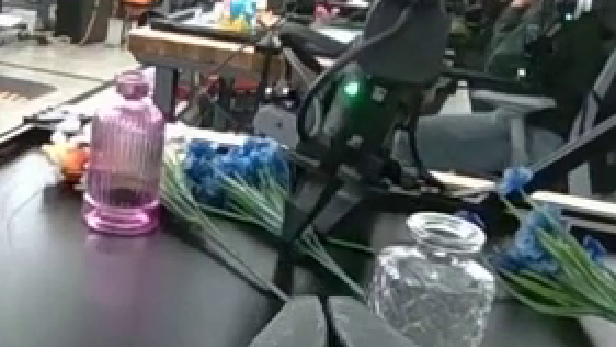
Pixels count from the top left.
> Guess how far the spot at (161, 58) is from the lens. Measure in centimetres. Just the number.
188.0
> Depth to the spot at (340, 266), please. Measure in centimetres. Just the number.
59.0
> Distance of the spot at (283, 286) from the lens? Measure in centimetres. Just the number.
54.1
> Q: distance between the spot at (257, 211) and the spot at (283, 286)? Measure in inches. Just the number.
4.8
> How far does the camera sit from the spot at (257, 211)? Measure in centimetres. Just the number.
64.8
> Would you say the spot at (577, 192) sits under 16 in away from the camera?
no
